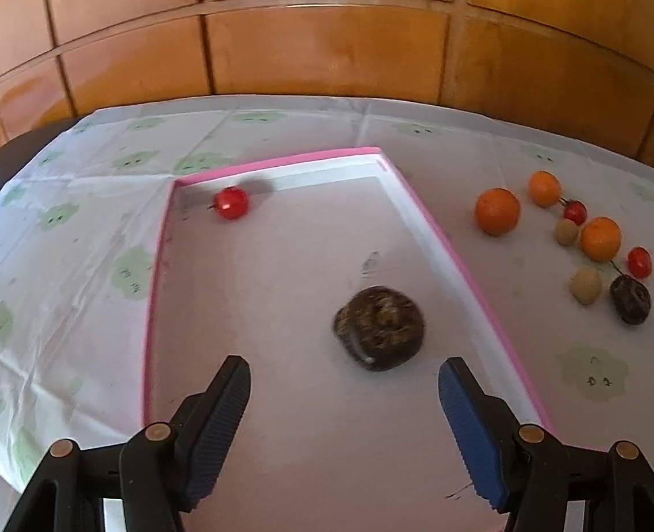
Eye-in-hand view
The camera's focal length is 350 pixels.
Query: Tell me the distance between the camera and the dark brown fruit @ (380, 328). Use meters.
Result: Estimated at 0.179 m.
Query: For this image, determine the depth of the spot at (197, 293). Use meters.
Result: Approximately 0.228 m.
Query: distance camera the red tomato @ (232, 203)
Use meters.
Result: It's about 0.269 m away.
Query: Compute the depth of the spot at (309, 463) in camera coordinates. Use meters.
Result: That's 0.154 m.
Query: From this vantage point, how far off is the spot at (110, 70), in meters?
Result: Looks like 0.502 m.
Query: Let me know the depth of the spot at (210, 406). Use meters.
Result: 0.083 m from the camera.
